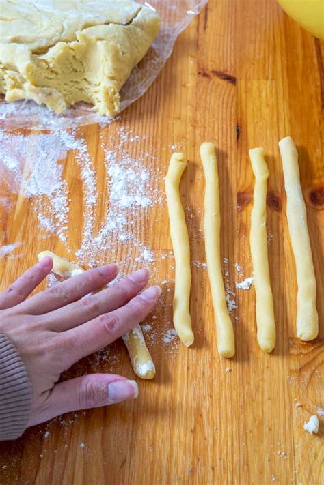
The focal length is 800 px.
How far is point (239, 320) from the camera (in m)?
0.51
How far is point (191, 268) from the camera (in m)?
0.53
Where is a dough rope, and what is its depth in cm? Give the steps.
Location: (214, 250)
Edge pixels: (206, 142), (225, 357)
Apparent size = sqrt((225 - 206)**2 + (357 - 142)**2) = 216 px
Real size ~ 14.3 cm
Distance from the camera = focal length * real size / apparent size = 800 * 14.3 / 216 = 53.0 cm
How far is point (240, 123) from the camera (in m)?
0.60
